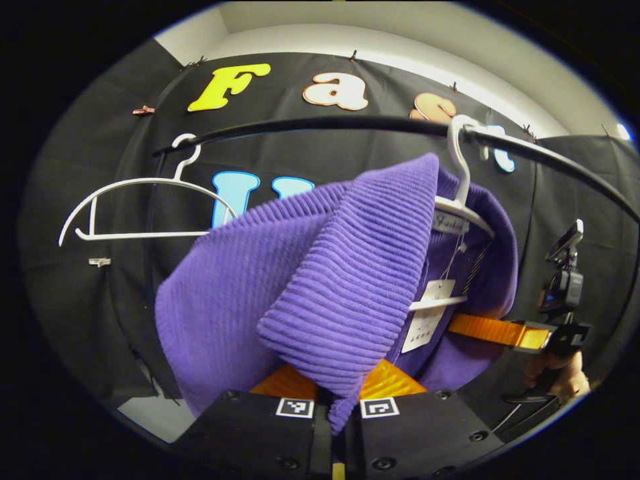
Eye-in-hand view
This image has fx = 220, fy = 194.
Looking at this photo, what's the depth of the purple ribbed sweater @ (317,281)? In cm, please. I'd say 7.3 cm.
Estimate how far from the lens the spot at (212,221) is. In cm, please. Around 62.9 cm.
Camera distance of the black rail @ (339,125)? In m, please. 0.168 m.
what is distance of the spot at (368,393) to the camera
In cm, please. The camera is 6.7 cm from the spot at (368,393).
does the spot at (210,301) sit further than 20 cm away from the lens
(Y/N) N
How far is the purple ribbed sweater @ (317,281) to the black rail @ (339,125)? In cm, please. That's roughly 16.7 cm.
